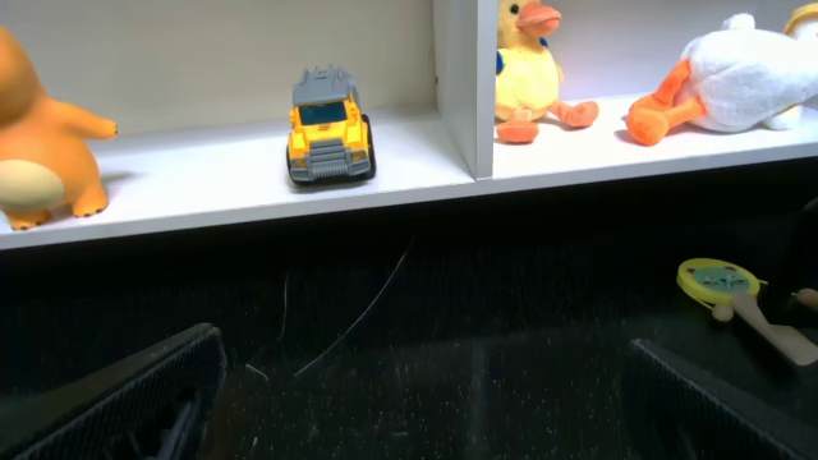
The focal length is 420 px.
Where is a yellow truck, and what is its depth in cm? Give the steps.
Pixel: (330, 125)
Edges: (290, 128), (368, 122)
Size in the image = sqrt((368 - 290)**2 + (128 - 122)**2) = 78 px
Real size ~ 5.5 cm
Distance from the camera = focal length * real size / size in the image = 420 * 5.5 / 78 = 29.6 cm
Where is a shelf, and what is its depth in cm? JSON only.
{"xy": [192, 166], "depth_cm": 36.5}
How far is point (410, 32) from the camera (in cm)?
42.0
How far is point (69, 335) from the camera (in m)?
0.34
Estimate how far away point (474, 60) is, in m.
0.26
